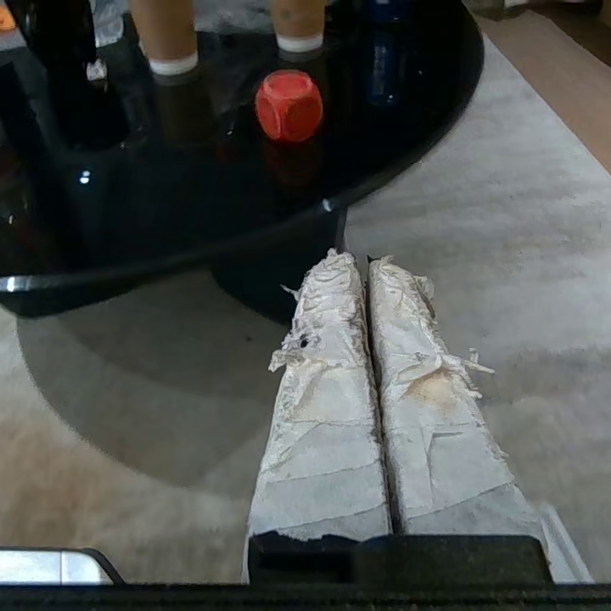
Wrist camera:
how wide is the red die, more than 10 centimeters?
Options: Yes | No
No

